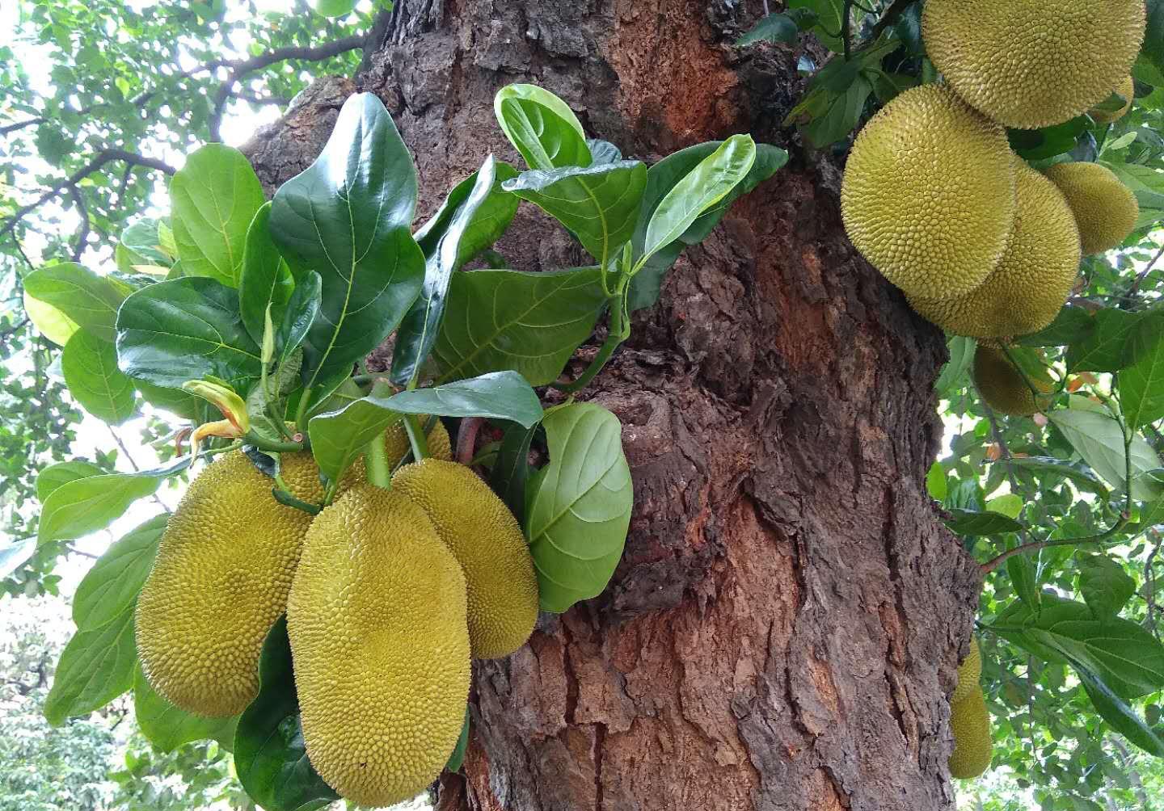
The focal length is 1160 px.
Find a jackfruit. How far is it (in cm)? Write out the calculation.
Location: (378, 647)
Edge pixels: (369, 484), (385, 803)
Span in pixels = sqrt((385 - 369)**2 + (803 - 484)**2) = 319 px
Actual span ~ 23.2 cm
Distance from the camera = focal length * actual span / span in pixels = 1160 * 23.2 / 319 = 84.4 cm
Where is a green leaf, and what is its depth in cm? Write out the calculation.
Location: (353, 235)
Edge pixels: (343, 370), (362, 93)
Span in pixels = sqrt((362 - 343)**2 + (370 - 93)**2) = 278 px
Actual span ~ 22.2 cm
Distance from the camera = focal length * actual span / span in pixels = 1160 * 22.2 / 278 = 92.6 cm
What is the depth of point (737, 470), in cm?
118.0
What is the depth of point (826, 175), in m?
1.364
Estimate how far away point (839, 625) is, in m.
1.200
